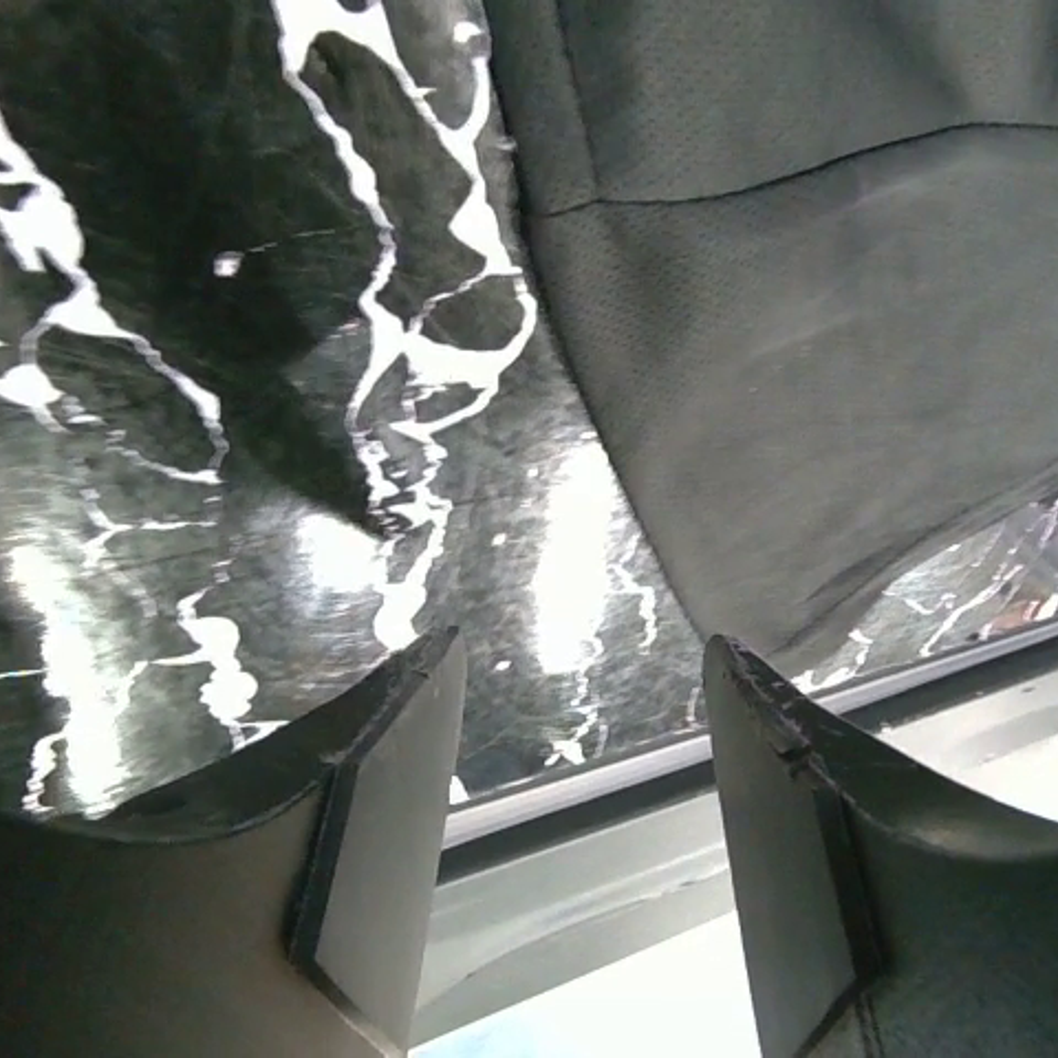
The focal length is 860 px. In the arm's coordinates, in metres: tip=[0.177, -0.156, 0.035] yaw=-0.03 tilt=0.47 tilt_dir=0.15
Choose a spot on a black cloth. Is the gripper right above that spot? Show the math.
Black cloth: at (887, 263)
Going straight down, the gripper lands at: (522, 547)
Gap right in the image: about 0.074 m
Gap up in the image: about 0.044 m
Image right, in the arm's axes = (cos(yaw), sin(yaw)) = (cos(-0.03), sin(-0.03)) = (1.000, -0.030)
Image up, in the arm's axes = (-sin(yaw), cos(yaw)) = (0.030, 1.000)
Move = gap right * image right + gap up * image up = 0.074 * (1.000, -0.030) + 0.044 * (0.030, 1.000) = (0.075, 0.042) m
New position = tip + move = (0.177, -0.156) + (0.075, 0.042) = (0.252, -0.114) m
Length of the move = sqrt(0.075^2 + 0.042^2) = 0.086 m
Lined up (within 0.02 m)? 0.086 >= 0.02, so no
